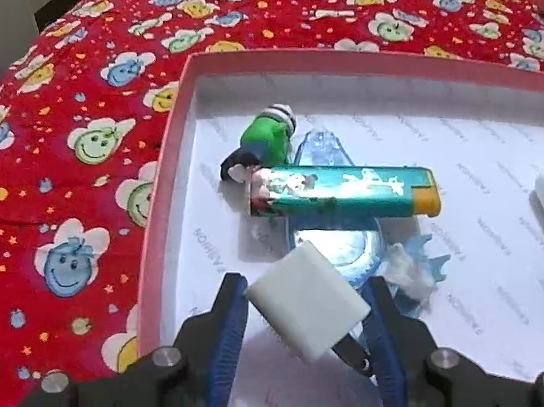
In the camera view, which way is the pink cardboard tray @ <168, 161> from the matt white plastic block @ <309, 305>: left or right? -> left
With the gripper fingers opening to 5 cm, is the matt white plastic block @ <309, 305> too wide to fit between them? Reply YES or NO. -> NO
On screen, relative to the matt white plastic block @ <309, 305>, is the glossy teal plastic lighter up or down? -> up
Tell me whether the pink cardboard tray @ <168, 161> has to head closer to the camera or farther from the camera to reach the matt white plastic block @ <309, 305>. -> closer
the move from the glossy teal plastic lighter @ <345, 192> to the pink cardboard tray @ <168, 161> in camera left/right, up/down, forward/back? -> left: 7.3 cm; up: 1.3 cm; forward: 0.4 cm
